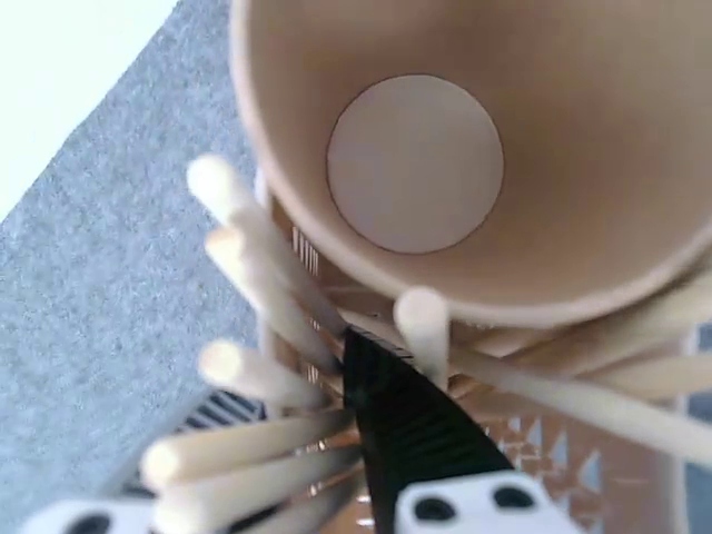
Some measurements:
The surface at (96, 466) is more remote from the camera than the surface at (445, 468) by 7 in.
Of the surface at (58, 181) and the surface at (418, 426), nearest the camera position is the surface at (418, 426).
Along the camera's viewing axis, the surface at (127, 294) is 10 in out.
The range from the camera to the surface at (207, 114) is 9 in.
The surface at (438, 451) lies at roughly 3 in from the camera.
